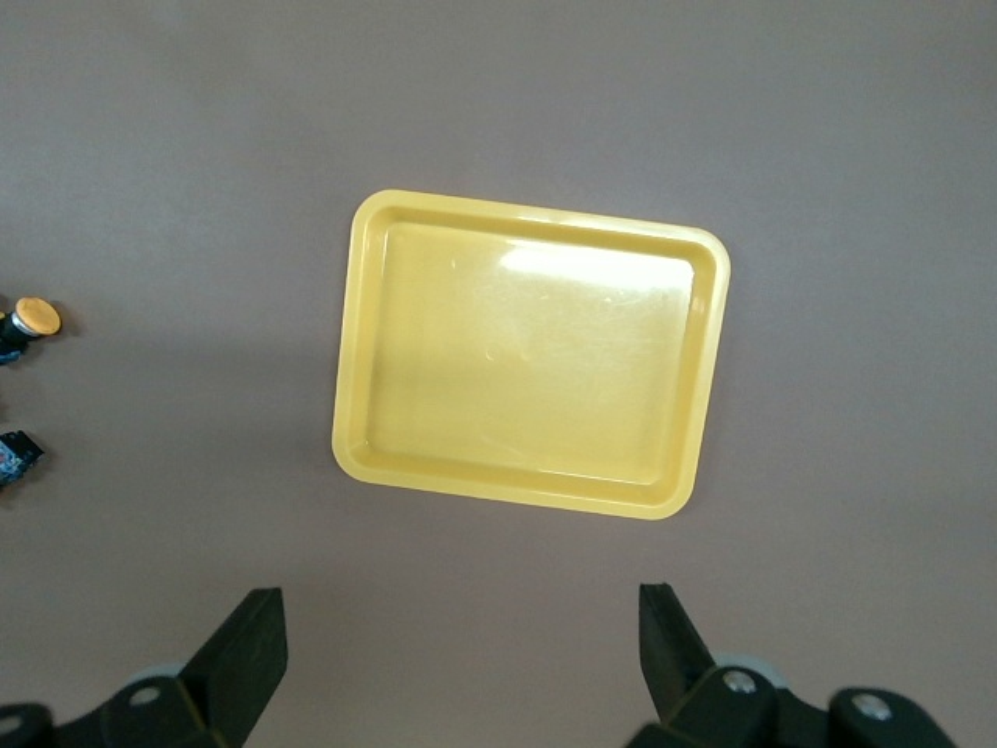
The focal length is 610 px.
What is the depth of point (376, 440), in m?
0.577
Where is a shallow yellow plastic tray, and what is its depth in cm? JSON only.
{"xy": [527, 357], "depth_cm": 56.2}
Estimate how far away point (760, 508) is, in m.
0.571
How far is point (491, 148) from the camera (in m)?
0.539
